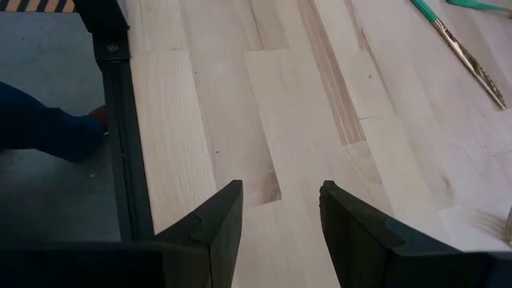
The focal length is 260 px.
The distance separating the teal handle near (x=429, y=15) from the fingertips is 0.330 metres.
